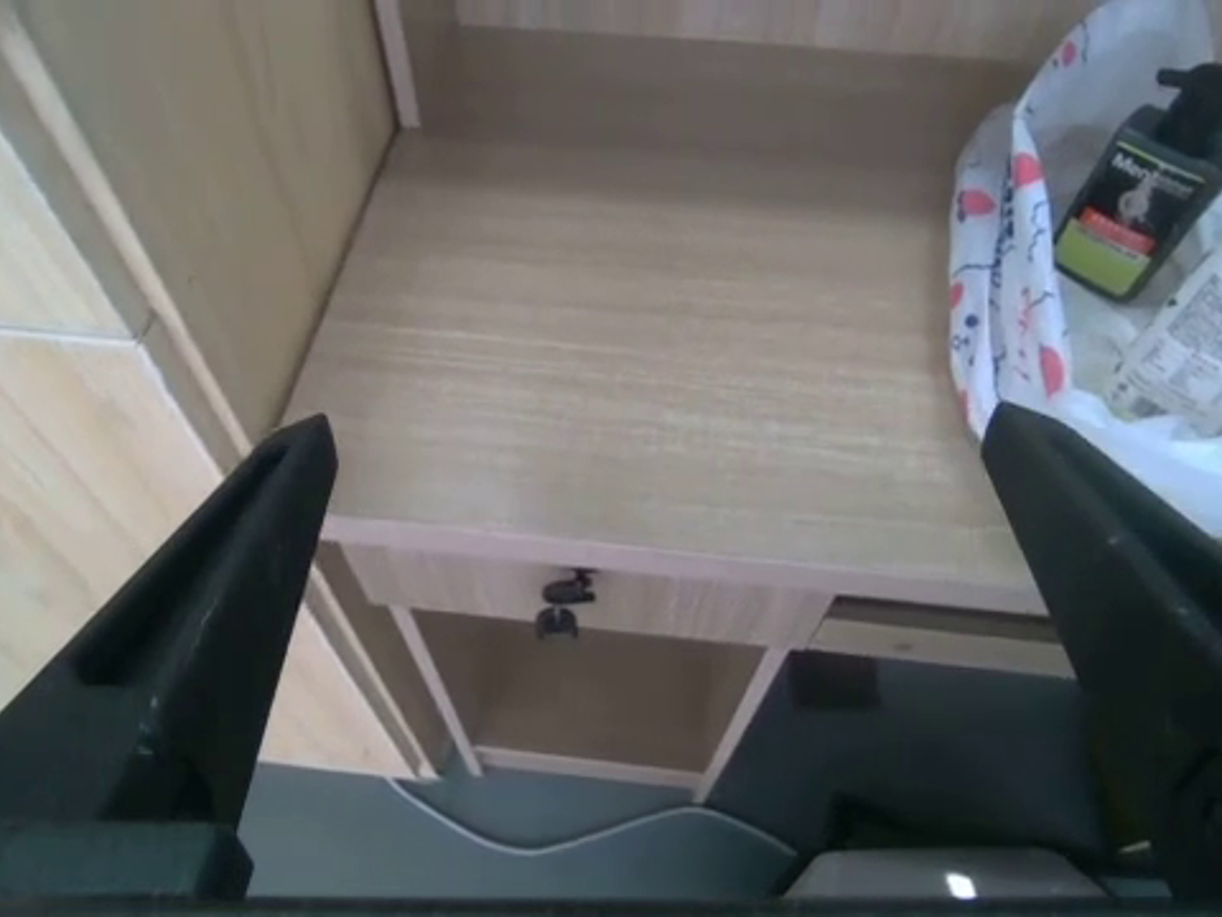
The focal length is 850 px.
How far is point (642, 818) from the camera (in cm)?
98.3
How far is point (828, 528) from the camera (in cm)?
41.9
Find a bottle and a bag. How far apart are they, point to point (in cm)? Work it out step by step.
Bottle: pixel (1169, 164), depth ≈ 43.9 cm
Bag: pixel (1039, 334), depth ≈ 40.0 cm
Gap across the image ≈ 13.3 cm
Depth gap = 43.9 - 40.0 = 3.9 cm
Total distance = sqrt(gap across the image^2 + depth gap^2) = sqrt(13.3^2 + 3.9^2) = 13.9 cm
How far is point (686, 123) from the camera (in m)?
0.599
